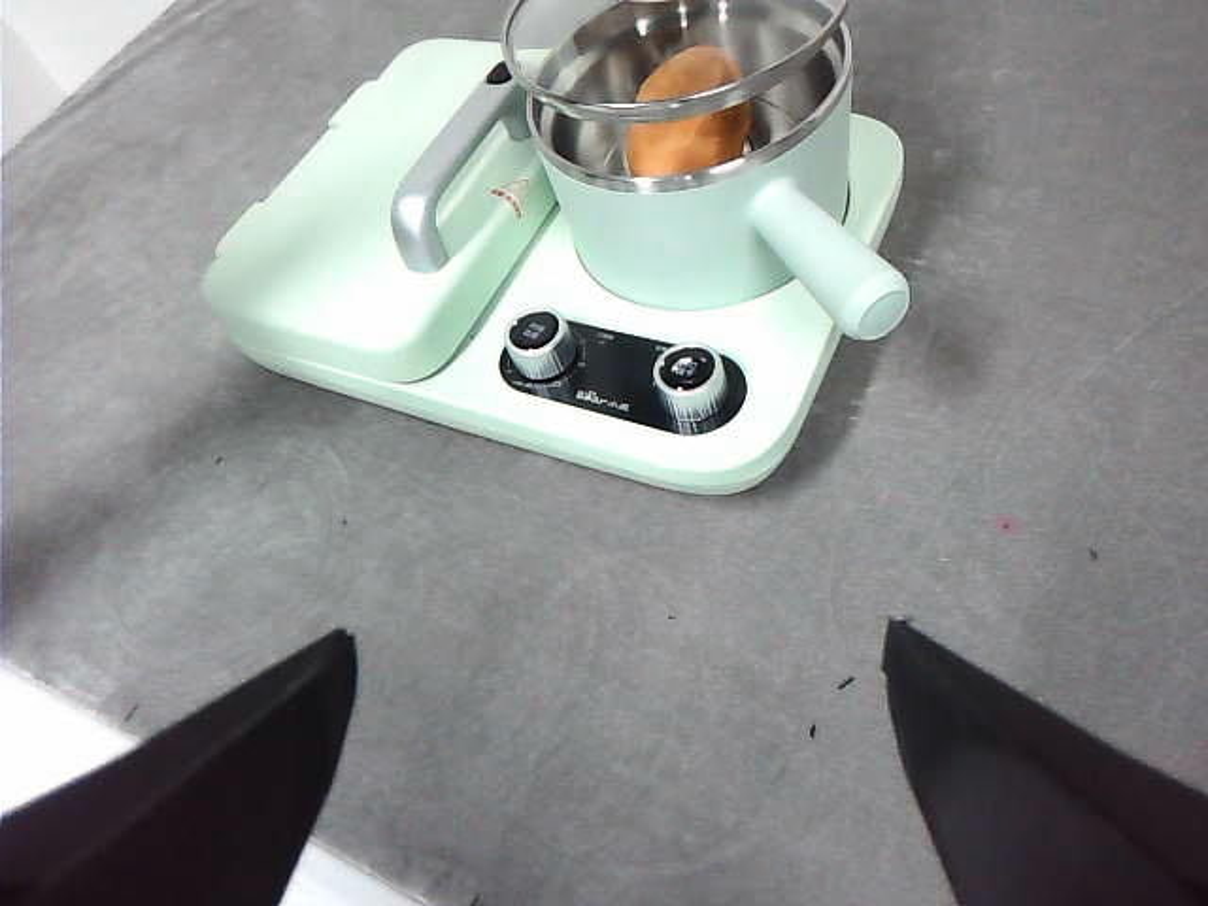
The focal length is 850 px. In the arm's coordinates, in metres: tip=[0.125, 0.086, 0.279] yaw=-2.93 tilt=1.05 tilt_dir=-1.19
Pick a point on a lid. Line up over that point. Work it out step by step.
Lid: at (580, 55)
Where the gripper would land: below the picture
Error right in the picture: about -0.048 m
Error up in the picture: about 0.366 m
Picture right, in the arm's axes = (cos(yaw), sin(yaw)) = (cos(-2.93), sin(-2.93)) = (-0.978, -0.210)
Picture up, in the arm's axes = (-sin(yaw), cos(yaw)) = (0.210, -0.978)
Move = error right * picture right + error up * picture up = -0.048 * (-0.978, -0.210) + 0.366 * (0.210, -0.978) = (0.124, -0.348) m
Target = tip + move = (0.125, 0.086) + (0.124, -0.348) = (0.249, -0.262) m
Distance to move = sqrt(0.124^2 + (-0.348)^2) = 0.369 m
Lined up already (within 0.02 m)? 0.369 >= 0.02, so no
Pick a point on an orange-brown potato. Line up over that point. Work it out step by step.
Orange-brown potato: at (661, 150)
Where the gripper would land: below the picture
Error right in the picture: about -0.014 m
Error up in the picture: about 0.310 m
Picture right, in the arm's axes = (cos(yaw), sin(yaw)) = (cos(-2.93), sin(-2.93)) = (-0.978, -0.210)
Picture up, in the arm's axes = (-sin(yaw), cos(yaw)) = (0.210, -0.978)
Move = error right * picture right + error up * picture up = -0.014 * (-0.978, -0.210) + 0.310 * (0.210, -0.978) = (0.079, -0.300) m
Target = tip + move = (0.125, 0.086) + (0.079, -0.300) = (0.204, -0.214) m
Distance to move = sqrt(0.079^2 + (-0.300)^2) = 0.310 m
Lined up already (within 0.02 m)? 0.310 >= 0.02, so no
